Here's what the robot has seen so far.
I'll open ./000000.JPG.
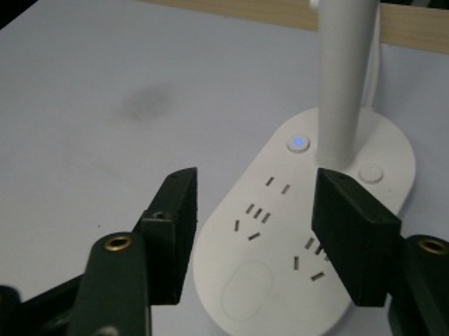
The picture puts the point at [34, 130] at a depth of 14.1 in.
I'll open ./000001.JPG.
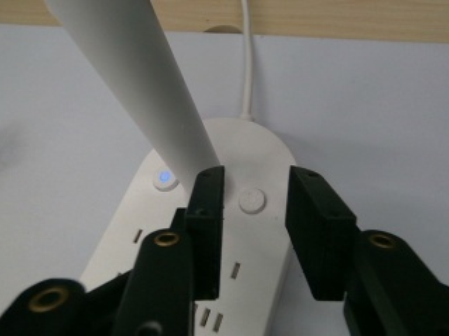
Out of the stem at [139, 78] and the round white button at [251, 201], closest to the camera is the stem.
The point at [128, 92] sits 3.5 in from the camera.
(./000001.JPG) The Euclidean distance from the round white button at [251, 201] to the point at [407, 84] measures 5.6 in.
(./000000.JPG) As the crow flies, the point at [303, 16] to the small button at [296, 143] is 8.2 in.
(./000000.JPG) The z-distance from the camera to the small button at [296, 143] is 8.6 in.
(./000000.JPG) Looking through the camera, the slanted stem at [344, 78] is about 5.4 in away.
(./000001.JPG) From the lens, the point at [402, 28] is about 9.3 in away.
